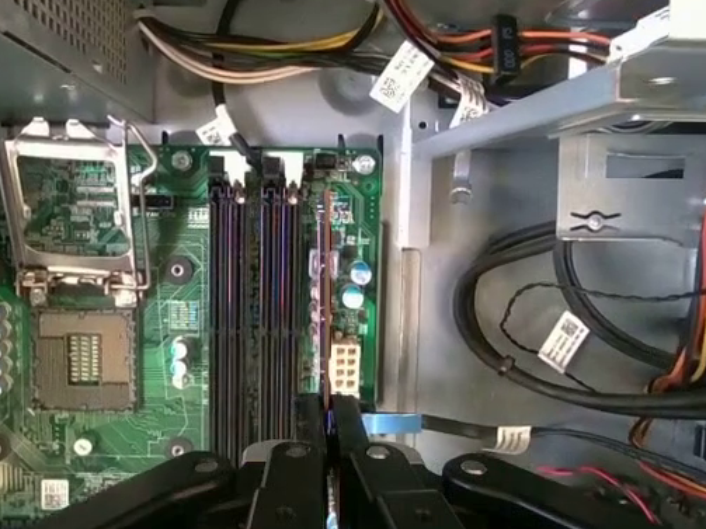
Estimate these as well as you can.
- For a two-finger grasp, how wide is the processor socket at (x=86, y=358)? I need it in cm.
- 4.0 centimetres.
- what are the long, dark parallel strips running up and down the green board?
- they're memory slots.
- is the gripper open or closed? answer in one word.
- closed
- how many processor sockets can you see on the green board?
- there is one processor socket.
